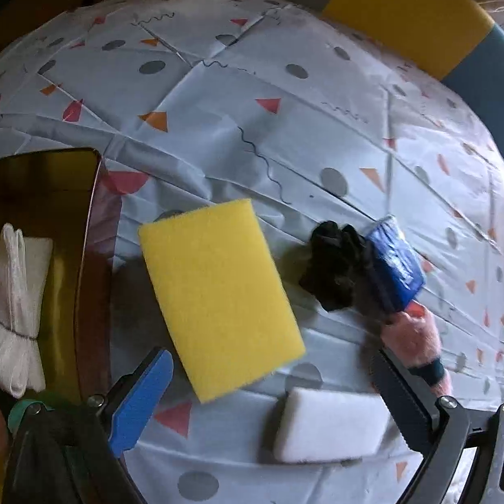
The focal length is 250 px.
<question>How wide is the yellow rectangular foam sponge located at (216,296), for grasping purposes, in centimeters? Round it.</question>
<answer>7 cm</answer>
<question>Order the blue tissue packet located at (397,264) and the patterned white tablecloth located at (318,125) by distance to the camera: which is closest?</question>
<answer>the blue tissue packet</answer>
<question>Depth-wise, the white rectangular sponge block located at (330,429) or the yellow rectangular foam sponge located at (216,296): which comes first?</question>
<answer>the yellow rectangular foam sponge</answer>
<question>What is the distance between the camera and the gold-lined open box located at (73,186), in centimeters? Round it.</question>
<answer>12 cm</answer>
